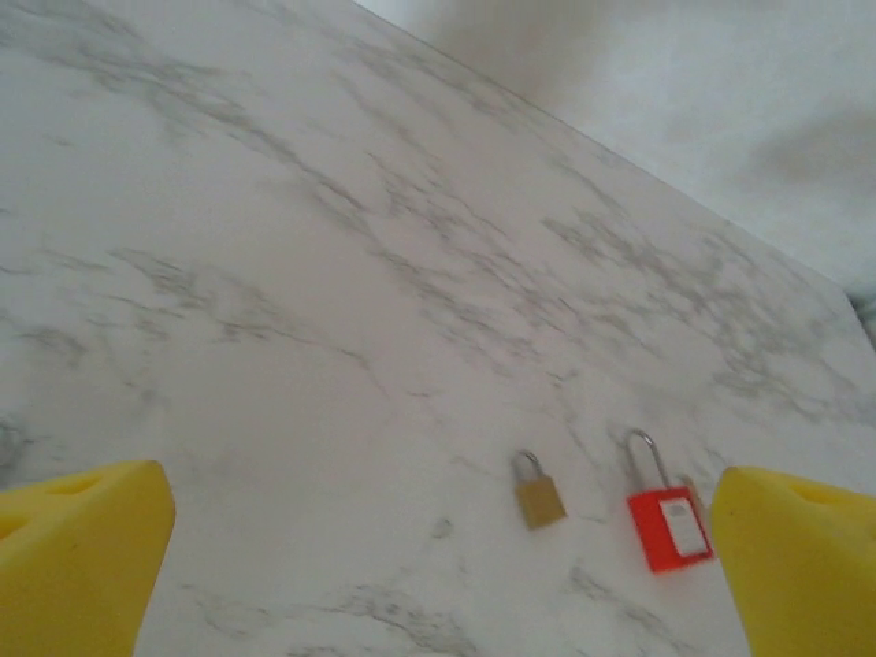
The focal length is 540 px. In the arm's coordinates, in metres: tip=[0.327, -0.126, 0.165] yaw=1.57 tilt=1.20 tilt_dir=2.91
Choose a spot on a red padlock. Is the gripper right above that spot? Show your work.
Red padlock: at (668, 520)
Going straight down, the gripper lands at: (236, 601)
Error right in the image ≈ 0.233 m
Error up in the image ≈ 0.061 m
Image right, in the arm's axes = (cos(yaw), sin(yaw)) = (cos(1.57), sin(1.57)) = (0.001, 1.000)
Image up, in the arm's axes = (-sin(yaw), cos(yaw)) = (-1.000, 0.001)
Move = error right × image right + error up × image up = 0.233 × (0.001, 1.000) + 0.061 × (-1.000, 0.001) = (-0.061, 0.233) m
New position = tip + move = (0.327, -0.126) + (-0.061, 0.233) = (0.266, 0.107) m
Distance to move = √((-0.061)² + 0.233²) = 0.241 m
Lined up (within 0.02 m)? 0.241 ≥ 0.02, so no
